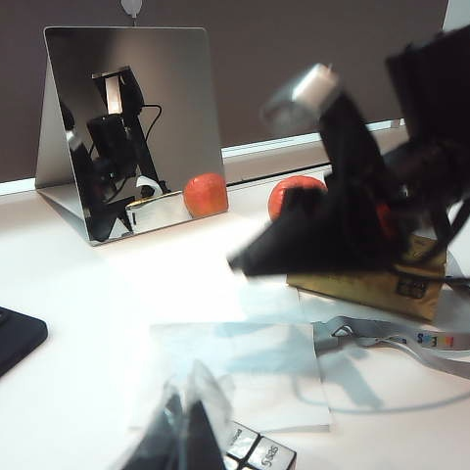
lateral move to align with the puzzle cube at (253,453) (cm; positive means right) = +2
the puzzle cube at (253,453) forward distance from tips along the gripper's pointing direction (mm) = 68
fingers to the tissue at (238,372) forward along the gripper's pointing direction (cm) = 17
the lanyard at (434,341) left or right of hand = right
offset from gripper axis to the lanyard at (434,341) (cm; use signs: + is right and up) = +17, -16
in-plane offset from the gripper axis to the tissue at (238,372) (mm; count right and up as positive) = +16, -167
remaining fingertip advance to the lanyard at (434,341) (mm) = 206
